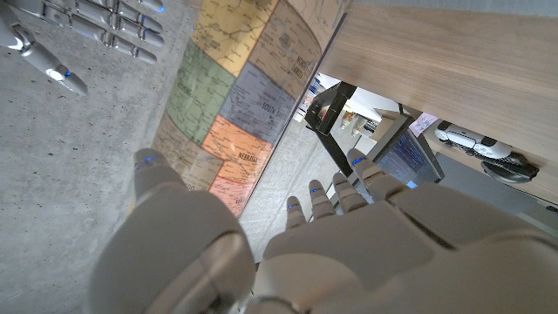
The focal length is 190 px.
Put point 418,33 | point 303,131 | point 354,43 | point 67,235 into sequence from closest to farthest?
point 418,33 < point 354,43 < point 67,235 < point 303,131

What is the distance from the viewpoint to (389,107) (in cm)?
68.7

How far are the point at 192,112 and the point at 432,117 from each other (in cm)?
47.5

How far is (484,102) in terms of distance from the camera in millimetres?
235

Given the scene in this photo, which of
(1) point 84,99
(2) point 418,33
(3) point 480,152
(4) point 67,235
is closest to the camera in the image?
(2) point 418,33

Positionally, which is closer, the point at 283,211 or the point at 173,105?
the point at 173,105

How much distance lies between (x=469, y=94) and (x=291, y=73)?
23.5 centimetres

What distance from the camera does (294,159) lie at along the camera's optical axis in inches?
59.19

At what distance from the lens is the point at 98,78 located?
597 mm

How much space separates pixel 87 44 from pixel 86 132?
25.1cm

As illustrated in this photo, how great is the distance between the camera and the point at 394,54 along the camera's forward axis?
249 mm

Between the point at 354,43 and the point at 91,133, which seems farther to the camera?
the point at 91,133

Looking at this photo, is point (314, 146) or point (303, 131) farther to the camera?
point (314, 146)

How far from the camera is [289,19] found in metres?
0.143

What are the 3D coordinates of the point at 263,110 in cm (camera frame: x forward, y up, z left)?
(16.5, 4.4, 1.4)

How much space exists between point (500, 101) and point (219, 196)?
1.053ft

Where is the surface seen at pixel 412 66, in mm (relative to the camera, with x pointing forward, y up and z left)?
(252, 120, -173)

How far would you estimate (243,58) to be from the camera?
0.145m

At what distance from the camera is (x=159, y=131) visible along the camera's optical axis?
0.176 meters

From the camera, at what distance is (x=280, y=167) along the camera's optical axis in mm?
1445

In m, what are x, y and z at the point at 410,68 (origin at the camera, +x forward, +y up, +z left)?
(0.259, 0.121, -0.175)

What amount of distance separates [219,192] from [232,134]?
53 millimetres

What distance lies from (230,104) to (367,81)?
1.093ft
